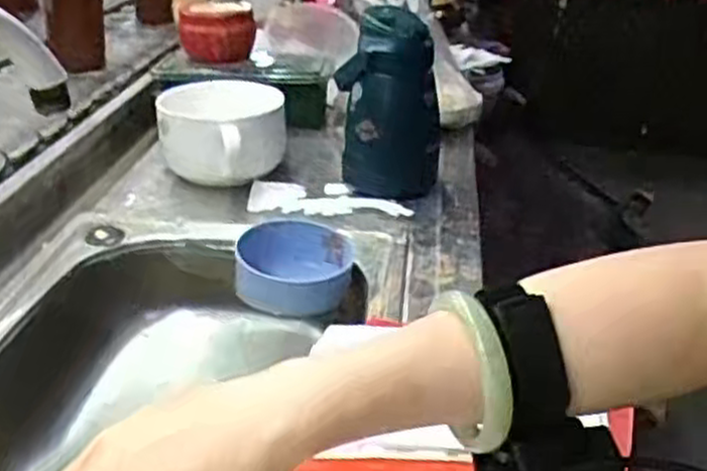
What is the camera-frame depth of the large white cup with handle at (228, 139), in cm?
94.0
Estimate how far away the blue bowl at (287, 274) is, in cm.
77.3
